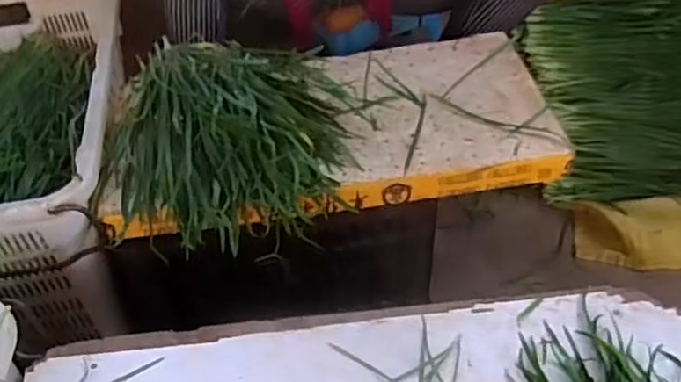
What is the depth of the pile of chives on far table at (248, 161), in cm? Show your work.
Edge pixels: (107, 147), (347, 147)
Actual size: about 33.8 cm
Apparent size = 347 - 107 = 240 px
Focal length: about 660 px
Distance = focal length * actual size / apparent size = 660 * 33.8 / 240 = 92.9 cm
